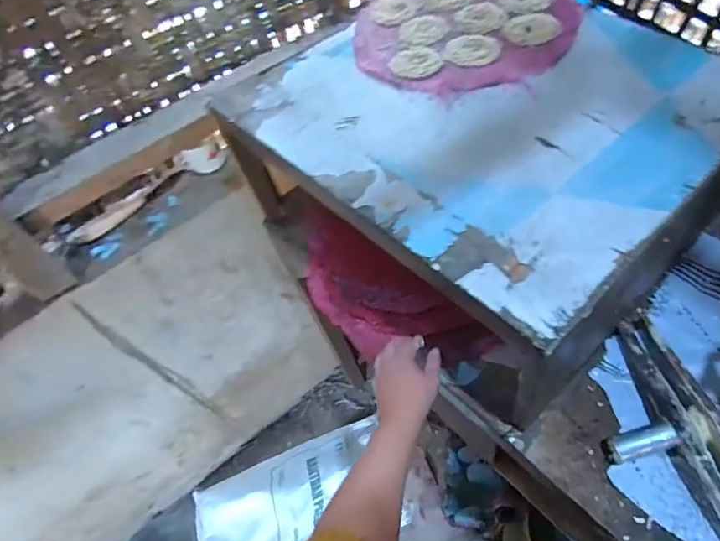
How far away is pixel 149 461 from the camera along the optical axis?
1.25 metres

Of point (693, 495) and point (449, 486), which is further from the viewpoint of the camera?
point (449, 486)

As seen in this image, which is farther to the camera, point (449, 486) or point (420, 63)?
point (449, 486)

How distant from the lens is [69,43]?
85.3cm

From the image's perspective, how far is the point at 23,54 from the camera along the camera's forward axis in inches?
32.46

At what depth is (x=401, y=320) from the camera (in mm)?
737

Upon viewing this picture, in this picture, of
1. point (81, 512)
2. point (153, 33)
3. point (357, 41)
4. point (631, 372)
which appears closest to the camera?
point (631, 372)

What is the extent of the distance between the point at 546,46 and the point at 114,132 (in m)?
0.72

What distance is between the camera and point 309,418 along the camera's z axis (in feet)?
4.91

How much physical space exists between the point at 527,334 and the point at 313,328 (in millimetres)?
942

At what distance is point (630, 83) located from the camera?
0.63m

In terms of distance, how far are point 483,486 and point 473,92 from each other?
37.53 inches

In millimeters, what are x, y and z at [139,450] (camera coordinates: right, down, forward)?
(-497, 424, 1197)

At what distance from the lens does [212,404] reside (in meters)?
1.26

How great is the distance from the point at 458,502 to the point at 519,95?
0.98 m

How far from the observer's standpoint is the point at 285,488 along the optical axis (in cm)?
132.8

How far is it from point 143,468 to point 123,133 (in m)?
0.79

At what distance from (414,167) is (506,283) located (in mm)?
207

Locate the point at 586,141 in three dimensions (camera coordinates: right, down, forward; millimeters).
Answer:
(278, -156, 572)

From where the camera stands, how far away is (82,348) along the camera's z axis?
958 mm

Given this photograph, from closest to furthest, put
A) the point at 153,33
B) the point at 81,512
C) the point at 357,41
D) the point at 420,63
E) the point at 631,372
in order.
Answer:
the point at 631,372
the point at 420,63
the point at 357,41
the point at 153,33
the point at 81,512

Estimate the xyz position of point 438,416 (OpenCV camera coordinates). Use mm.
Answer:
(231, 416, 1341)

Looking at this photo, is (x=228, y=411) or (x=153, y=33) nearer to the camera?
(x=153, y=33)
